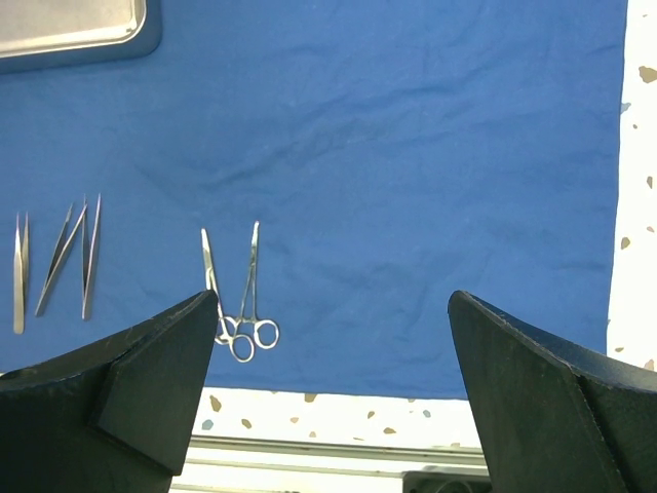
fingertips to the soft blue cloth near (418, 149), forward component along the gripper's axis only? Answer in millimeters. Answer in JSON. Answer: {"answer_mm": 241}
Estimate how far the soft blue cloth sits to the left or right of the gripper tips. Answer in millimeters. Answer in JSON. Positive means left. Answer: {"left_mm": -79}
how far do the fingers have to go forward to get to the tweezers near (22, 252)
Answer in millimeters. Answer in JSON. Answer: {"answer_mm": 192}
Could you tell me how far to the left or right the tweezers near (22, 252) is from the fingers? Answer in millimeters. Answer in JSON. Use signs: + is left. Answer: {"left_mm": 337}
